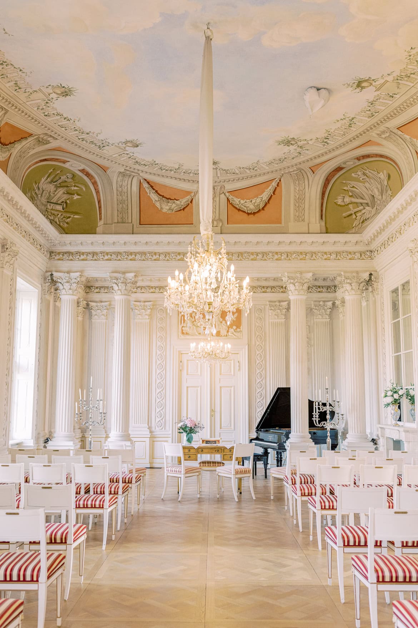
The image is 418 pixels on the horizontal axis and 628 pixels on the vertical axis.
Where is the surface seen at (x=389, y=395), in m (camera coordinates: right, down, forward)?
(3.40, 1.54, 10.28)

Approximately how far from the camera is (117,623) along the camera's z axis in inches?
160

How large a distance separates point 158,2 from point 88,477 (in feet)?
17.9

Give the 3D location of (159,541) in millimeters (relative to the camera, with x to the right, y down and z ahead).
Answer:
(-593, 2718, 6531)

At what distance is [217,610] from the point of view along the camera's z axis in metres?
4.32

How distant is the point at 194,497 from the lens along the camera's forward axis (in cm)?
959

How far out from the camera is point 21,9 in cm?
616

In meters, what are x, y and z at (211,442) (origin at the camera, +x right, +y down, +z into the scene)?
(0.06, 2.69, 11.41)

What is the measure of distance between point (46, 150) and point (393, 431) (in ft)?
27.6

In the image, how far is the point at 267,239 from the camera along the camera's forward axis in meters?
11.7

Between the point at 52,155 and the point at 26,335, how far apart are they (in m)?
3.68

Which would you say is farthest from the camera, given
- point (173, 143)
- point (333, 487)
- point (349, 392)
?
point (349, 392)

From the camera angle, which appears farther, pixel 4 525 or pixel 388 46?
pixel 388 46

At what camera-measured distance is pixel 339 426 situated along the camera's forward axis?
38.4ft

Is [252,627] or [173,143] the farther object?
[173,143]

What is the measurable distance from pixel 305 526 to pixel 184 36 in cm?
650

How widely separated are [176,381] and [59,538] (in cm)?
987

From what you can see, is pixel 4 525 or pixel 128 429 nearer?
pixel 4 525

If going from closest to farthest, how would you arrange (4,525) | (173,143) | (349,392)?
(4,525) → (173,143) → (349,392)

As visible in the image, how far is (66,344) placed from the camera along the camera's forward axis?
1190 cm

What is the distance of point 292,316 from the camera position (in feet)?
39.5

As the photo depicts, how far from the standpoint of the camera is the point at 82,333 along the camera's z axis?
14672 mm

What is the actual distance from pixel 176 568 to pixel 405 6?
21.6 feet
